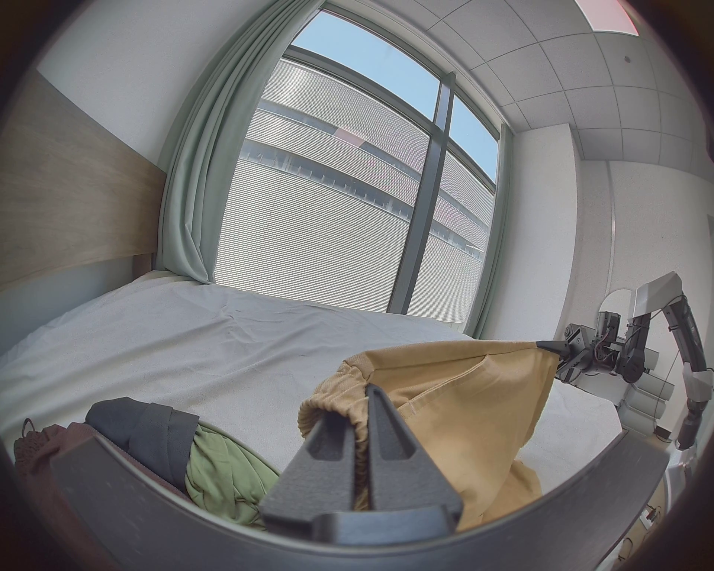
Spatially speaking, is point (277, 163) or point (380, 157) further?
point (380, 157)

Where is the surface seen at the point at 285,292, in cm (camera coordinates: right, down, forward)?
(-43.2, 3.9, 113.6)

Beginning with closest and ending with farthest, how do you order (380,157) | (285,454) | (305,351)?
(285,454), (305,351), (380,157)

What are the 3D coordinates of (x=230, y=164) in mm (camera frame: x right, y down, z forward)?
(-608, -588, 729)

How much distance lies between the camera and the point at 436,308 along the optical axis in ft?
5.560

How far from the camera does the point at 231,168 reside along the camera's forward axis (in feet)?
2.429

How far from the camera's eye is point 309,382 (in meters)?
0.386

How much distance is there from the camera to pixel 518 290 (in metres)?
1.585

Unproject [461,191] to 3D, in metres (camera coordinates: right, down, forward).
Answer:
(1.026, -0.929, 1.628)

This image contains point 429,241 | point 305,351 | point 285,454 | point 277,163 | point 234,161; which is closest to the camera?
point 285,454

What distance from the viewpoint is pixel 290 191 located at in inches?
40.51

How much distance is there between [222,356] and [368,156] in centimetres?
142.8

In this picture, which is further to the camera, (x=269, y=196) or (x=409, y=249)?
(x=409, y=249)

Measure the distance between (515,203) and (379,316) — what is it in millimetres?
2060

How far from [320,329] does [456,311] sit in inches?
63.47

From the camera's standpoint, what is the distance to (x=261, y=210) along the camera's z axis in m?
0.974

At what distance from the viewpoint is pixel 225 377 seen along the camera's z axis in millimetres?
301

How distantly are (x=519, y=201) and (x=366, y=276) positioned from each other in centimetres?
196.8

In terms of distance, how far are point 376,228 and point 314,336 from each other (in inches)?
38.62

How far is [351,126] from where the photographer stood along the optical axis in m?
1.109

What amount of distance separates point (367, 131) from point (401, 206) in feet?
2.060

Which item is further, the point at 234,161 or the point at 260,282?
the point at 260,282

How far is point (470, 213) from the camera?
172.0cm
